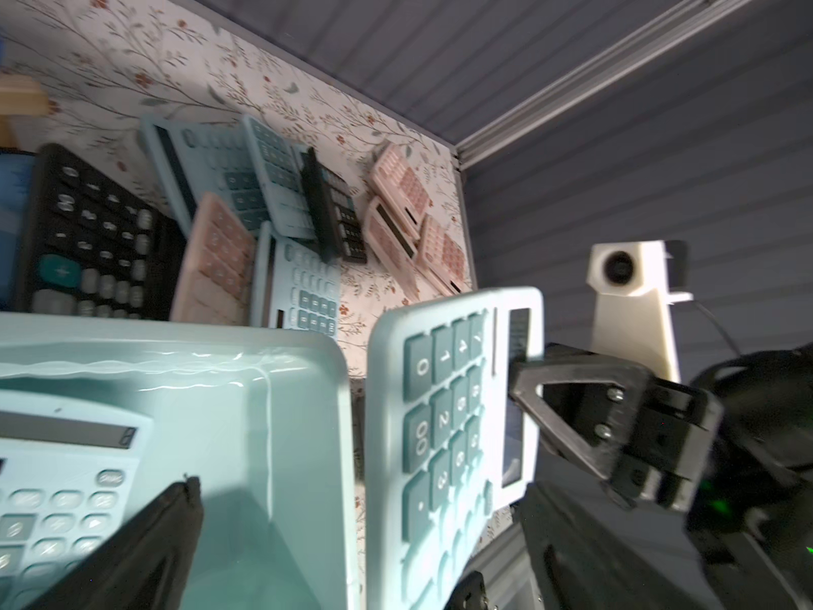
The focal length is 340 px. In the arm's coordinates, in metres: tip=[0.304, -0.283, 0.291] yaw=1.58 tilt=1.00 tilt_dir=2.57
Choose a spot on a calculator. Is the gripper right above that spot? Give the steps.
Calculator: at (9, 494)
Where the gripper would land: (356, 498)
Gap right in the picture: about -0.084 m
Gap up in the picture: about -0.021 m
Picture right, in the arm's axes = (cos(yaw), sin(yaw)) = (cos(1.58), sin(1.58)) = (-0.009, 1.000)
Picture up, in the arm's axes = (-sin(yaw), cos(yaw)) = (-1.000, -0.009)
Move = gap right * picture right + gap up * picture up = -0.084 * (-0.009, 1.000) + (-0.021) * (-1.000, -0.009) = (0.022, -0.084) m
Goal = tip + move = (0.304, -0.283) + (0.022, -0.084) = (0.326, -0.367) m
Length of the move = sqrt(0.022^2 + (-0.084)^2) = 0.087 m
Lined up (within 0.02 m)? 0.087 >= 0.02, so no
